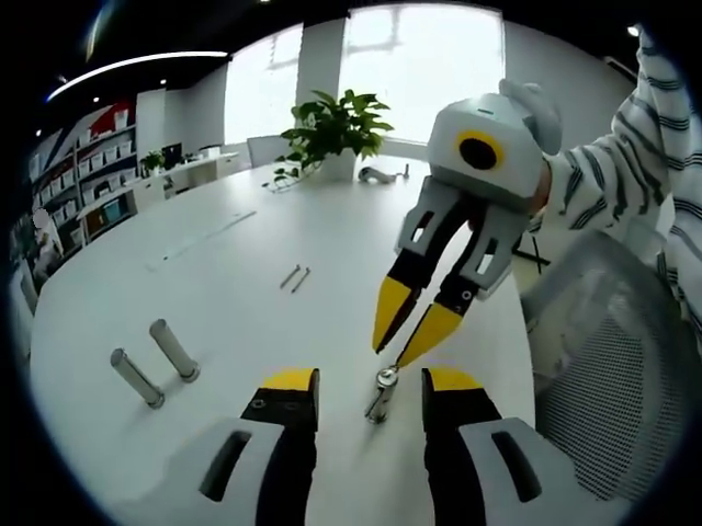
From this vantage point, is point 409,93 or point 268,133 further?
point 268,133

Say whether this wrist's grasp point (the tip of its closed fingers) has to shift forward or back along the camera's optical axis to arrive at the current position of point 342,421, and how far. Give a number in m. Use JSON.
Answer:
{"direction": "forward", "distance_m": 0.037}

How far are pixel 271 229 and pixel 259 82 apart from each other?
367.4cm

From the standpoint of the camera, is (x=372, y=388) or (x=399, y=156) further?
(x=399, y=156)

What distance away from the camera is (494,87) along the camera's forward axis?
149.5cm

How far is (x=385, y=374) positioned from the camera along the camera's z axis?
12.7 cm

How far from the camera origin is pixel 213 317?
227 mm

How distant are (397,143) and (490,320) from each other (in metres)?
2.368

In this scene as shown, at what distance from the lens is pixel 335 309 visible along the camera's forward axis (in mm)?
261

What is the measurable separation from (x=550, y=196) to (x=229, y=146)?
4.389 m

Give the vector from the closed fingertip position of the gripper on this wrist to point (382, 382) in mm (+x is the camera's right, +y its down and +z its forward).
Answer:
(6, 8, 7)

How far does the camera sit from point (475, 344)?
0.225 meters

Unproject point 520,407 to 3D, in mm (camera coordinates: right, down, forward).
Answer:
(147, 133, 155)

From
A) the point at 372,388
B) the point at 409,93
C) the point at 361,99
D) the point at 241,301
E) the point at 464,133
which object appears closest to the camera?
the point at 464,133

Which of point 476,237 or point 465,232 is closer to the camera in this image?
point 476,237

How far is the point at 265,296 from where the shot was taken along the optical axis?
0.269m

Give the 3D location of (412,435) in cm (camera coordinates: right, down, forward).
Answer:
(3.6, 13.1, 14.4)

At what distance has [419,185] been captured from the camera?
33.76 inches

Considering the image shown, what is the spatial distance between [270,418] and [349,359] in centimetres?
14.8

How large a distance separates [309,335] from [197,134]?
17.761 feet

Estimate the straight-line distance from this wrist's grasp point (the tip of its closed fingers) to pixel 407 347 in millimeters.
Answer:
32

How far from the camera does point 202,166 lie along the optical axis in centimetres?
246.3

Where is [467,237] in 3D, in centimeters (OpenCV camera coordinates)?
(21.9, -6.6, 46.6)

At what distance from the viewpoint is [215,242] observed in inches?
14.80

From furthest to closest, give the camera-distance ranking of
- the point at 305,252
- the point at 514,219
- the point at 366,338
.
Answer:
the point at 305,252, the point at 366,338, the point at 514,219

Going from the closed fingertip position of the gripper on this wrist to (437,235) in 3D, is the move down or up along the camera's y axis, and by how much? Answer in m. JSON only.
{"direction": "up", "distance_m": 0.081}

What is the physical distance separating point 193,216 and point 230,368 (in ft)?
1.725
